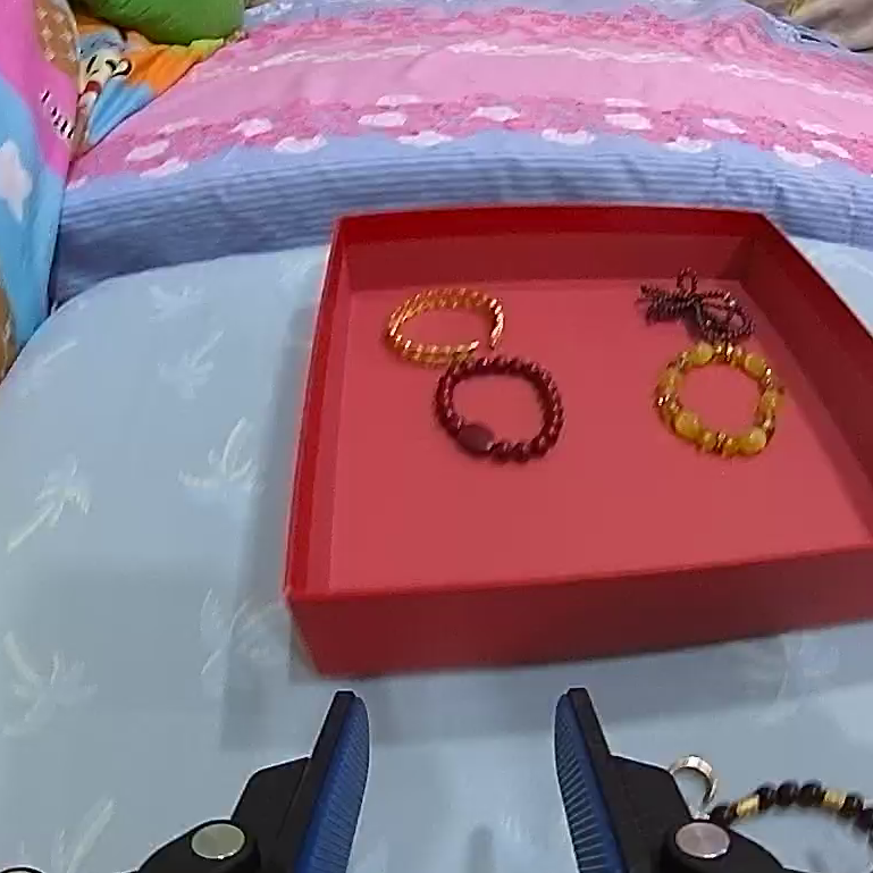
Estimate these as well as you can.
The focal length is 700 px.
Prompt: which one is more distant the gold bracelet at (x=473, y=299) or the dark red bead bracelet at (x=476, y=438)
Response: gold bracelet

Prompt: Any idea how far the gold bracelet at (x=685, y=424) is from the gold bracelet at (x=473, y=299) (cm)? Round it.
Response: 13

